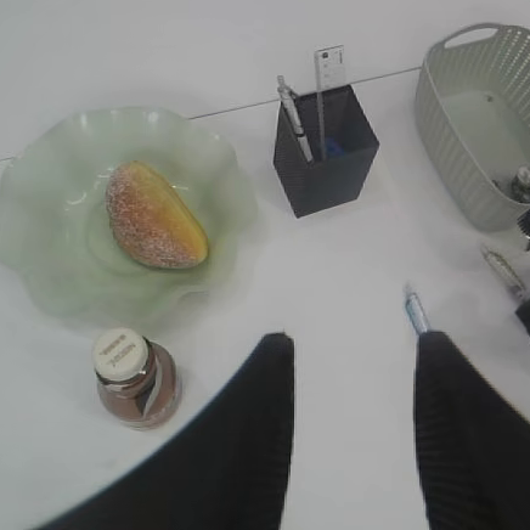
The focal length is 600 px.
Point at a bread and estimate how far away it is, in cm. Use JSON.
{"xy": [156, 229], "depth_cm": 52.7}
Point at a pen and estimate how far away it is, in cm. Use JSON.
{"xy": [283, 89], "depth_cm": 53.4}
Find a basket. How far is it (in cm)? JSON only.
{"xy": [499, 105], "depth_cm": 74.3}
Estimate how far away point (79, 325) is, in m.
0.543
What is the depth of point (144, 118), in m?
0.594
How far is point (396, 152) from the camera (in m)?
0.689
